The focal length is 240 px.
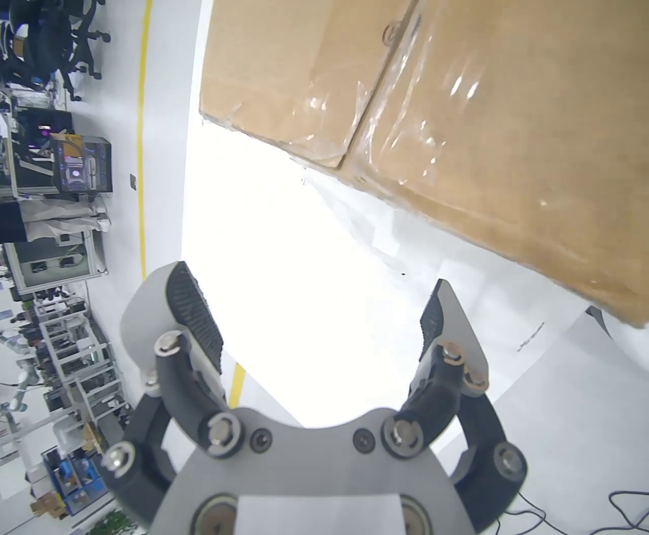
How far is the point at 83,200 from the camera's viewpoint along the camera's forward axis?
7.737ft

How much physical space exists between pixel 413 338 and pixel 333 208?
18.3 centimetres

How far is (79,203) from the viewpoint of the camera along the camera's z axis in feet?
7.643

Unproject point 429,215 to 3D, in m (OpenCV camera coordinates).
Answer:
(0.043, -0.021, 0.091)

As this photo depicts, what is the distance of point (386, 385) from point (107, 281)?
3.864m

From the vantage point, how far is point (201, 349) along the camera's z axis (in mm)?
87

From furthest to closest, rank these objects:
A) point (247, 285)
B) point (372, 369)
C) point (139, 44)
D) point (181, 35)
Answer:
point (139, 44)
point (181, 35)
point (247, 285)
point (372, 369)

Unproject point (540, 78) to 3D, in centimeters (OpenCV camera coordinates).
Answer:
(6.7, -5.7, 6.4)

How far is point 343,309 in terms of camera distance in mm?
330

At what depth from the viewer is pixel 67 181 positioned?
1.986 metres

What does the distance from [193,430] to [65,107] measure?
176.88 inches

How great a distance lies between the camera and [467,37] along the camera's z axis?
0.232 ft

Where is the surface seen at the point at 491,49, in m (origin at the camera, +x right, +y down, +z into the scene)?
(0.055, -0.069, 0.069)

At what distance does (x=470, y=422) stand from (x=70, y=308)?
5648 mm

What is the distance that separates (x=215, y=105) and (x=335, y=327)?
28.5cm

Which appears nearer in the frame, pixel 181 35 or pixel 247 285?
pixel 247 285

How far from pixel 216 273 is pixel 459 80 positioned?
47.8cm

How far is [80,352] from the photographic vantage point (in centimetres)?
349.4

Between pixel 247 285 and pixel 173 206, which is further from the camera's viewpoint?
pixel 173 206

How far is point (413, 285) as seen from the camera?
268 millimetres

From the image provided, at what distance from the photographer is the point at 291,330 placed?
39.7 centimetres

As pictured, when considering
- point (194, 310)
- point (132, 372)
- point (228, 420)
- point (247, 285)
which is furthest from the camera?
point (132, 372)

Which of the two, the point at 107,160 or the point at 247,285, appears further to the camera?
the point at 107,160
